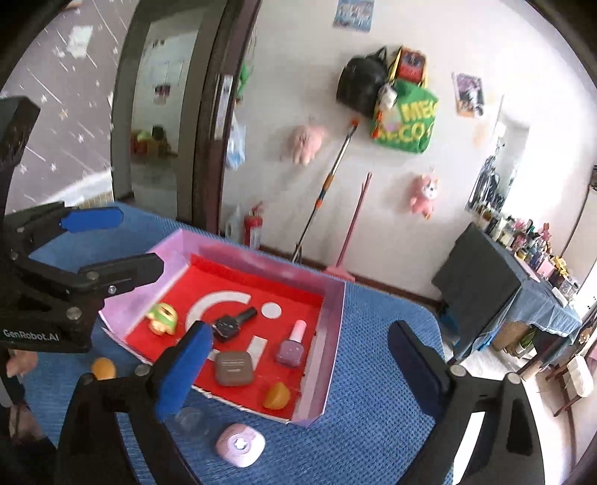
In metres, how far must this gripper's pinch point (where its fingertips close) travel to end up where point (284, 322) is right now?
0.24

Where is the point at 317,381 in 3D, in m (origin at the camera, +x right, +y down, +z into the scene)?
(0.024, 0.161, 0.270)

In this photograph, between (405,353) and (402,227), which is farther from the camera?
(402,227)

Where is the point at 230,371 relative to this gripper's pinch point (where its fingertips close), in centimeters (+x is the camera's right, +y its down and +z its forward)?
(-8.7, 10.3, 12.2)

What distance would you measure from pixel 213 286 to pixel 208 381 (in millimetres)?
177

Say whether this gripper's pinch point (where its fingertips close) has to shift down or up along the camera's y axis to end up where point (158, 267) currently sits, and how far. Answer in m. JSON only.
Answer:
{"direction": "up", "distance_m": 0.031}

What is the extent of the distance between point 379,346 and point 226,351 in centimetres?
24.9

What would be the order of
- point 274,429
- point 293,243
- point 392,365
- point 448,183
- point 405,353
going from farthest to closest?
1. point 293,243
2. point 448,183
3. point 392,365
4. point 274,429
5. point 405,353

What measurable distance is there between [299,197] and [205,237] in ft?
3.67

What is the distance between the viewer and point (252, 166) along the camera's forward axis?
4.593 ft

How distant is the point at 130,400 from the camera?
4.9 cm

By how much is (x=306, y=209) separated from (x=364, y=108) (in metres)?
0.74

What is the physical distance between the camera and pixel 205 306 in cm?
34.6

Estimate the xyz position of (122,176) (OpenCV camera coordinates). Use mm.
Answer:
(-1873, -872, 1780)

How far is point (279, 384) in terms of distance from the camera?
239 mm

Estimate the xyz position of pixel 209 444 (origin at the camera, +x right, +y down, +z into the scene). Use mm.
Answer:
(-102, 211, 180)

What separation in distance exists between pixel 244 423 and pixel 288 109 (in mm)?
1428

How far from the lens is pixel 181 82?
2760 millimetres

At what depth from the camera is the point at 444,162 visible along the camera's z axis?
108.1cm

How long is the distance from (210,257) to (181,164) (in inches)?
57.89

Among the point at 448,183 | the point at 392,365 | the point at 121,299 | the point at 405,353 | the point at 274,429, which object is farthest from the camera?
the point at 448,183

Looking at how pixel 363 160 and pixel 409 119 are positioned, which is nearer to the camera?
pixel 409 119

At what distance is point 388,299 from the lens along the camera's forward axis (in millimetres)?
462

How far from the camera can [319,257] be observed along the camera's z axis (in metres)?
1.64

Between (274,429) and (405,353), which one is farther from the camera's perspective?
(274,429)

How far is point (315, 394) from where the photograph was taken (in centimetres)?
24.1

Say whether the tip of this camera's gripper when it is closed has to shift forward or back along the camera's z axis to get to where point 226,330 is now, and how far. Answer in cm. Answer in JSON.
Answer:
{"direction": "forward", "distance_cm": 16.9}
